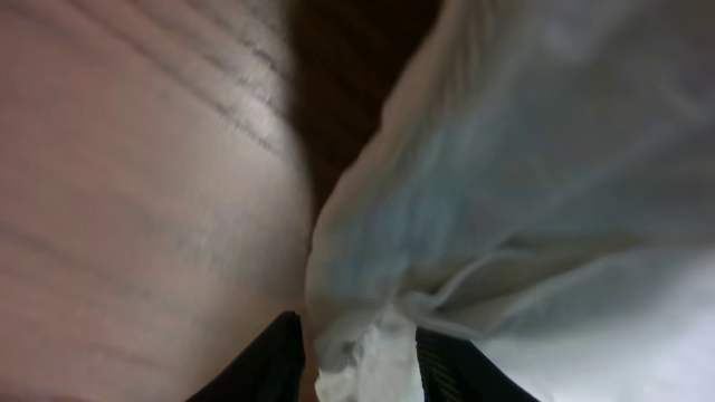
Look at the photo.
The point at (270,225) farther than the point at (646,76) by, in m? 0.027
For this image, determine the depth of the point at (610,60). Use m. 0.068
Report the depth value at the point at (143,123). Use m. 0.082
Is the point at (154,134) at less than 0.05 m from the camera? Return a boolean. False
